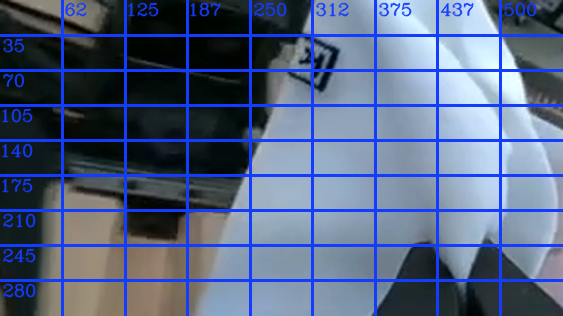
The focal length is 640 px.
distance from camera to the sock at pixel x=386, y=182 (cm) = 10.4
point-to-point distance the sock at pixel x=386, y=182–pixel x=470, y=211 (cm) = 1.6
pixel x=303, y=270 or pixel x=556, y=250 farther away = pixel x=556, y=250
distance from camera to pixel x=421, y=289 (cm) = 8.2
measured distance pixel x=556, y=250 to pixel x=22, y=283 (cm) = 29.1
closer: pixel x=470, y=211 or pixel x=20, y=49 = pixel x=470, y=211
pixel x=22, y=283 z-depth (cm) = 19.6
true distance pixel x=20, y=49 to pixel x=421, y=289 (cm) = 52.7
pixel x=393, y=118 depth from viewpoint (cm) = 10.3
